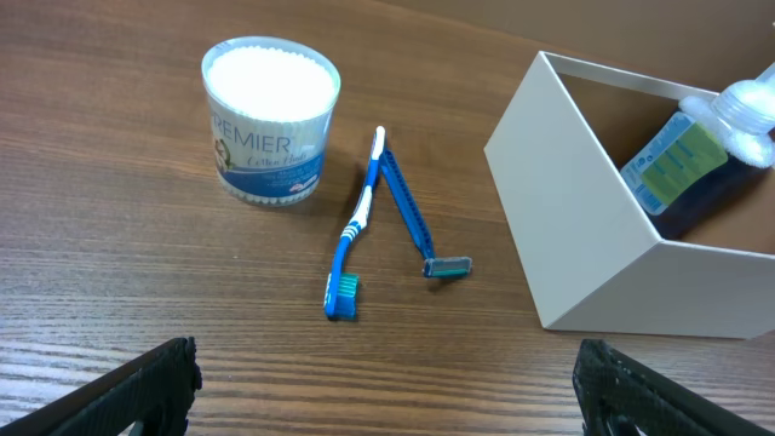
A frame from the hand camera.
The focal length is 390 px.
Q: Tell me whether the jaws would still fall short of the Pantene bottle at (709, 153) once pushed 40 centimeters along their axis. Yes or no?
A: no
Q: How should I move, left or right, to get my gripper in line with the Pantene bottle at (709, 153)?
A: right
